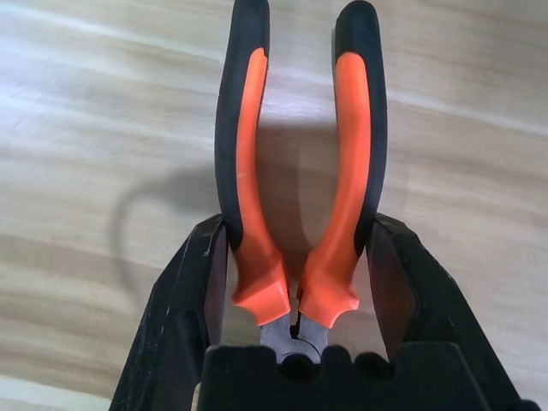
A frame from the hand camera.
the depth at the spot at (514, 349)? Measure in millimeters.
The camera is 132 mm from the spot at (514, 349).

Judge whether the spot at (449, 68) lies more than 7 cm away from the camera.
Yes

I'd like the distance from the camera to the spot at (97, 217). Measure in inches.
Somewhere near 5.0 in.

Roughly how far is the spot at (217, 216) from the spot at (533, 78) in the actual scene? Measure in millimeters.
My estimate is 126 mm.

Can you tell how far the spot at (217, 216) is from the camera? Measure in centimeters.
The camera is 11.5 cm from the spot at (217, 216).

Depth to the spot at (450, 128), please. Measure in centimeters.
I'd estimate 12.5 cm.

